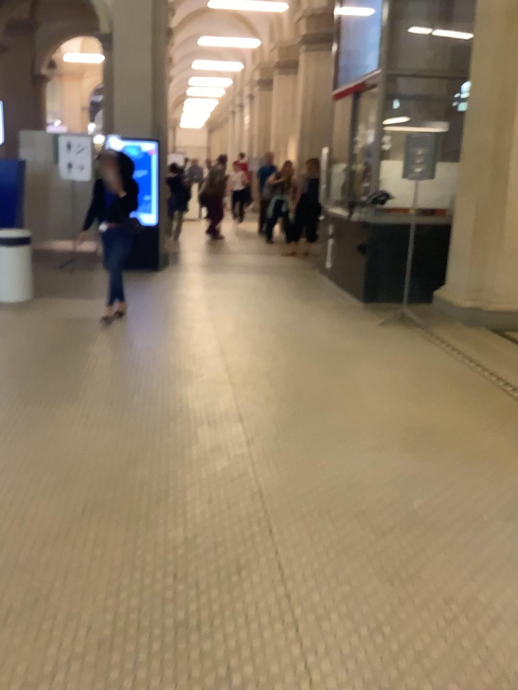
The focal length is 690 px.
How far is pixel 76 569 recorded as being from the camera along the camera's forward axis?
8.25ft

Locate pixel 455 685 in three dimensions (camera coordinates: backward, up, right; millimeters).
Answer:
(-2051, -1000, 578)

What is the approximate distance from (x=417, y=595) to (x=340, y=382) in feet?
7.91

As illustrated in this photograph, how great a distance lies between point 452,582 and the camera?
2.56m

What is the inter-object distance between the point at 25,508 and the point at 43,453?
580 mm

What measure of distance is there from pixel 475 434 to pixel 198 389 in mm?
1729

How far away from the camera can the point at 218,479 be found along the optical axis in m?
3.31

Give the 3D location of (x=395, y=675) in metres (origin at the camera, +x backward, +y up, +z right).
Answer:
(-2.07, -0.98, 0.40)

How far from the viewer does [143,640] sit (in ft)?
7.10

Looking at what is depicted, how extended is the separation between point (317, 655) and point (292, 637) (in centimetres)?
11

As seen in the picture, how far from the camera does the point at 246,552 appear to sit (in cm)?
269

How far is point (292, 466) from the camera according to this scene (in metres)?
3.49

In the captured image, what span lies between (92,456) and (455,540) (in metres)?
1.78

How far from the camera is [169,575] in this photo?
8.25ft

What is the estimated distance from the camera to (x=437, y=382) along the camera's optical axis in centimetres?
492

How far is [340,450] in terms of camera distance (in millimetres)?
3728

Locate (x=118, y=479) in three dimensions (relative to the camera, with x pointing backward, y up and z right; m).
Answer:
(-3.25, -0.64, -0.67)

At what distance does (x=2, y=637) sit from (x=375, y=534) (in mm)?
1487
